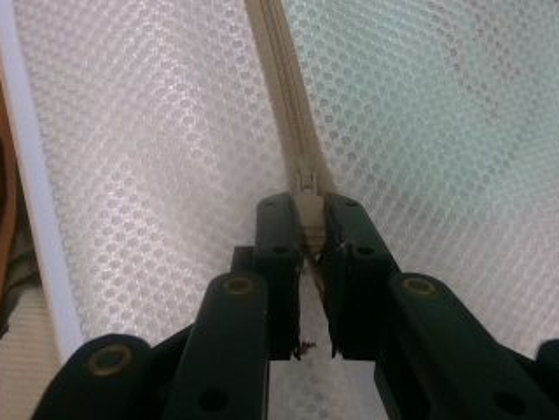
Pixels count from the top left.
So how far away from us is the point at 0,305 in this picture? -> Approximately 189 mm
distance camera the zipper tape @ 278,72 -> Approximately 123 mm
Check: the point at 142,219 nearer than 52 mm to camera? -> Nope
